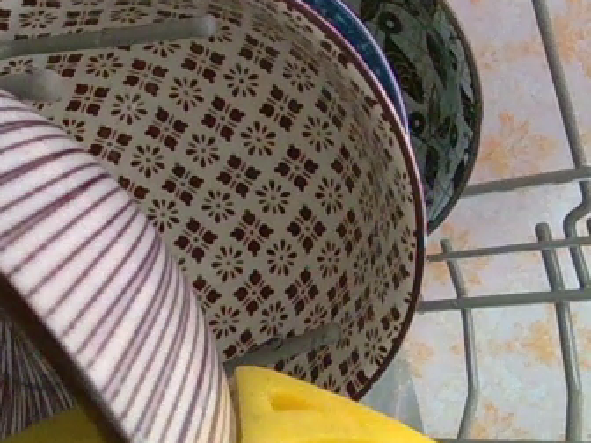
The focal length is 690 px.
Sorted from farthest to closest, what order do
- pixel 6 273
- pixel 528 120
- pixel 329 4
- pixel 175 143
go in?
pixel 528 120, pixel 175 143, pixel 329 4, pixel 6 273

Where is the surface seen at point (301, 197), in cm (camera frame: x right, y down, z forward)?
(0.1, -0.6, 18.0)

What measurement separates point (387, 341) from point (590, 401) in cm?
45.1

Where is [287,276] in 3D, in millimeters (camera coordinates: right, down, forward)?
(-3, 14, 186)

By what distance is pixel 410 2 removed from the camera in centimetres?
19.5

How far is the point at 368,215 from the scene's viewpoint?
157mm

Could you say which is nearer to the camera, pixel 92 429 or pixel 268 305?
pixel 92 429

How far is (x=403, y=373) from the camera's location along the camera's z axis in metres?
0.520

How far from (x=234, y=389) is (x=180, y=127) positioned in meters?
0.112

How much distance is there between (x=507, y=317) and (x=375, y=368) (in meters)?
0.431

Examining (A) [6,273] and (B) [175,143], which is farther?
(B) [175,143]

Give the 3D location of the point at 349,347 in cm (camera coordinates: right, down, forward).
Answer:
(1.1, 2.7, 15.4)

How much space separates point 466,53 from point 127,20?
0.325ft

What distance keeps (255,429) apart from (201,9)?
9.7 cm

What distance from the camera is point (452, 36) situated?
19.5cm

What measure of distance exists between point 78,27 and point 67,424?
0.318 ft

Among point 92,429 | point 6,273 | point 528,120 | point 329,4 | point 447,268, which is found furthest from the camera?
point 447,268

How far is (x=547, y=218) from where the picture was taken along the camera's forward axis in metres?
0.524

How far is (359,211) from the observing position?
16.2 cm

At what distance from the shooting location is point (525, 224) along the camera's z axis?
53.1 centimetres

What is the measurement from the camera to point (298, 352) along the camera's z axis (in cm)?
16.8

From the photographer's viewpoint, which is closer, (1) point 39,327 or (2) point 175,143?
(1) point 39,327

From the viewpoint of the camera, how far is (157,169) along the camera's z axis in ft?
0.631
